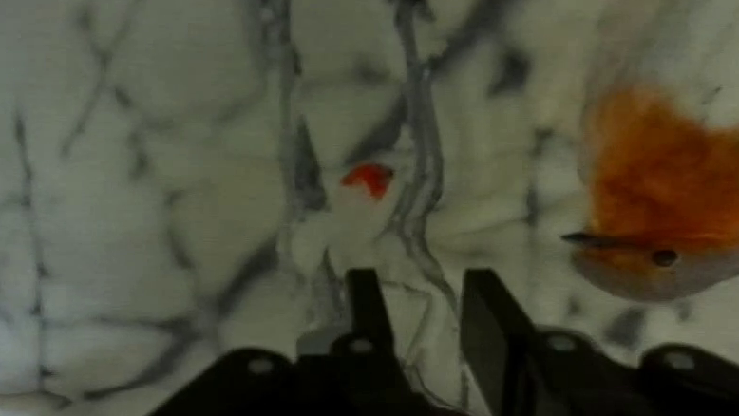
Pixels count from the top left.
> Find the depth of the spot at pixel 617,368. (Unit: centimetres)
about 13.1 cm
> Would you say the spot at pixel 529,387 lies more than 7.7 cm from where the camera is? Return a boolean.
true
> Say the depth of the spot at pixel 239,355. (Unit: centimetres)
about 11.9 cm
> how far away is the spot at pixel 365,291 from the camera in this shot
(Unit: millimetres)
about 156 mm
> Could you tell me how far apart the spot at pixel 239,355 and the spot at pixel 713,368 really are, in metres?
about 0.080 m
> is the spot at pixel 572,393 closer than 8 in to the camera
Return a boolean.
true
